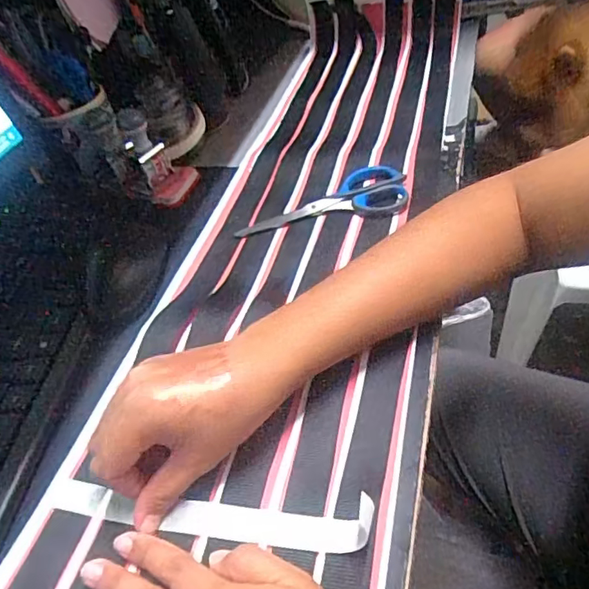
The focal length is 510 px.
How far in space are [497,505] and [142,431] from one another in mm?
380

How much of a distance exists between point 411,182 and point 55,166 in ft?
1.113

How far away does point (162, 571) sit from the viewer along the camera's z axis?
0.898 ft

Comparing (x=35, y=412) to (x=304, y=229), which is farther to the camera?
(x=304, y=229)

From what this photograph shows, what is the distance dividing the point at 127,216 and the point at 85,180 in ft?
0.189

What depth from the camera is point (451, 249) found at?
1.113 feet

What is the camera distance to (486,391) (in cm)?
53.8

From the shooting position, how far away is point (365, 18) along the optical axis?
72.4 centimetres

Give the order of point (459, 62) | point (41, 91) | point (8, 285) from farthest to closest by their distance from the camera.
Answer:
point (459, 62) > point (41, 91) > point (8, 285)

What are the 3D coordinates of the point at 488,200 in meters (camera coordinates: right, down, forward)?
(0.136, -0.065, 0.348)

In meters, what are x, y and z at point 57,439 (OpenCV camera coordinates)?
(-0.159, 0.100, 0.363)

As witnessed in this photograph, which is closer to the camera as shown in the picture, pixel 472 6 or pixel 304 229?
pixel 304 229

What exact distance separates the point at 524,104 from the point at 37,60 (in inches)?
23.69

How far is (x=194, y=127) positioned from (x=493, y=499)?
50.2cm

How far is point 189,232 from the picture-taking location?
20.10 inches

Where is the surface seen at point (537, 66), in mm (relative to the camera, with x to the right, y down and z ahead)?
(341, -317, 696)

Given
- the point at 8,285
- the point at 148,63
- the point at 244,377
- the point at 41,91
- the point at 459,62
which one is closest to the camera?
the point at 244,377

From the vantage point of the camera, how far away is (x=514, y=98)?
0.726m

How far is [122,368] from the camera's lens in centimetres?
39.7

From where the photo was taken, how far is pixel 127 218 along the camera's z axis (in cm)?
51.1

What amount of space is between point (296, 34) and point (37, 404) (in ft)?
2.129

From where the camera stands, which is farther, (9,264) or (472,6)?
(472,6)

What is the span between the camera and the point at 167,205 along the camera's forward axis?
54.1 cm
